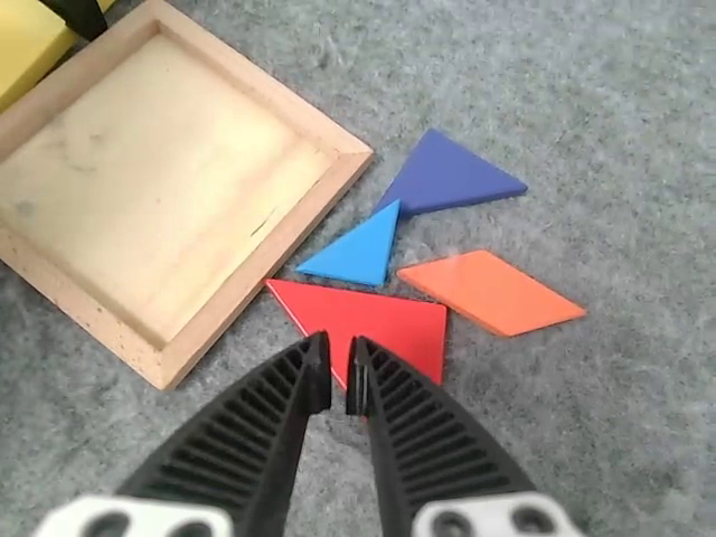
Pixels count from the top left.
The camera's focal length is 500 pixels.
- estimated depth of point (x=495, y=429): 18.6 centimeters
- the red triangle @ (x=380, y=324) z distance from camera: 18.5 centimeters
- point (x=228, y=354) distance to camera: 18.6 centimeters
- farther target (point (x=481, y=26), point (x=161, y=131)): point (x=481, y=26)
